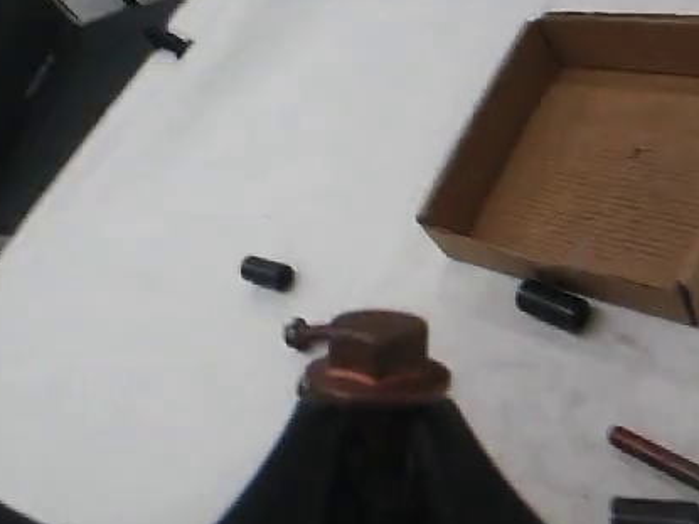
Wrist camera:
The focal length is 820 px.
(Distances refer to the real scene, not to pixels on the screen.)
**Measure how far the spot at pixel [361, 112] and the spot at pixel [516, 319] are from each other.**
around 8.8 in

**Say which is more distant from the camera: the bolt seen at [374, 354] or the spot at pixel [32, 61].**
the spot at pixel [32, 61]

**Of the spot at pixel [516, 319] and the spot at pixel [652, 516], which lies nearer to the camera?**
the spot at pixel [652, 516]

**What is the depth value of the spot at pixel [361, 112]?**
around 23.2 in

